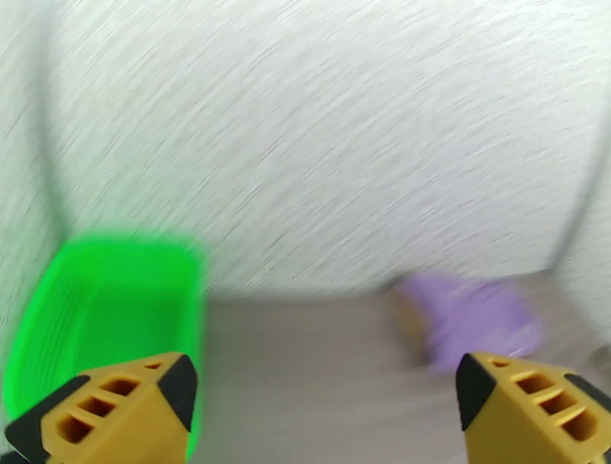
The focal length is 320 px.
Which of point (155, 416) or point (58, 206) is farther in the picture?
point (58, 206)

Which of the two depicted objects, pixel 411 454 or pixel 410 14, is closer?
pixel 411 454

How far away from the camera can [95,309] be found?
1.352 feet

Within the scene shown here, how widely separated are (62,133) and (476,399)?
0.540 m

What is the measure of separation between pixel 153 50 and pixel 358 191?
0.374 metres

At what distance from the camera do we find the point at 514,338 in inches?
18.52

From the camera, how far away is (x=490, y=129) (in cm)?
49.1

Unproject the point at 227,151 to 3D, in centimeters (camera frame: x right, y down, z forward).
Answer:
(-12.2, -10.5, 42.7)

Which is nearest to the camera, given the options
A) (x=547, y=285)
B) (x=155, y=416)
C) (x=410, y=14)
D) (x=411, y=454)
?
(x=155, y=416)

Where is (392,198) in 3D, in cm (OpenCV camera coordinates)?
(12.8, -4.8, 52.2)

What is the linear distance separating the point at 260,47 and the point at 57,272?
0.432 metres

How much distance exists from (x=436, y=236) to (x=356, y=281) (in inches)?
6.97

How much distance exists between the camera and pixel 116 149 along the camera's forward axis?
1.258 ft

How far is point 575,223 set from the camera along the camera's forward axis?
668mm

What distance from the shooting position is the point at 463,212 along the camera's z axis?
0.574 m

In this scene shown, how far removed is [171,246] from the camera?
1.516 ft

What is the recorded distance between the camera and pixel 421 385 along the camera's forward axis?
16.91 inches

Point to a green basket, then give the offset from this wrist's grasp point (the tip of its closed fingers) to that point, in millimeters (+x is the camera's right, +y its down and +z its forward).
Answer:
(114, 297), offset (-336, 69, 353)
